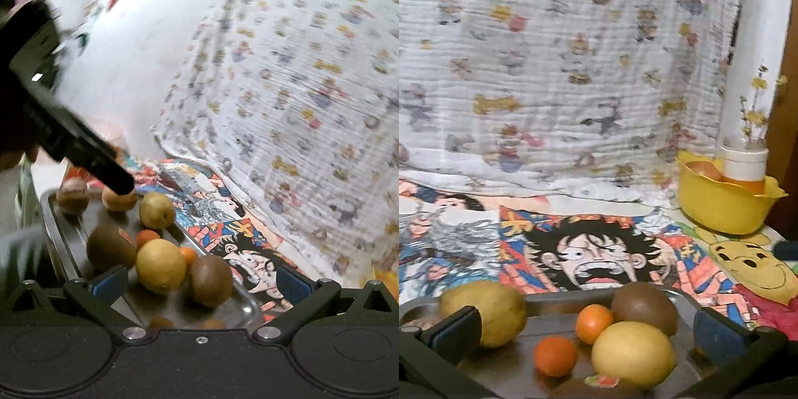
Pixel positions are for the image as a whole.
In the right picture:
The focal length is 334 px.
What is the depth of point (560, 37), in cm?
45.0
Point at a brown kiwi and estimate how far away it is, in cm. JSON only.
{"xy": [644, 307], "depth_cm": 27.7}
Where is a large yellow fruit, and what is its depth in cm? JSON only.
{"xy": [633, 352], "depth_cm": 22.2}
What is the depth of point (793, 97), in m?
0.517
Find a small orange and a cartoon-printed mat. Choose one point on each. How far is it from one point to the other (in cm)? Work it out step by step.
Small orange: pixel (594, 324), depth ~ 27.5 cm
Cartoon-printed mat: pixel (594, 252), depth ~ 42.6 cm
Offset in the image plane ~ 5.0 cm
Depth offset = 42.6 - 27.5 = 15.1 cm
Total distance = sqrt(offset in the image plane**2 + depth offset**2) = sqrt(5.0**2 + 15.1**2) = 15.9 cm
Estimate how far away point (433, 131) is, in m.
0.455
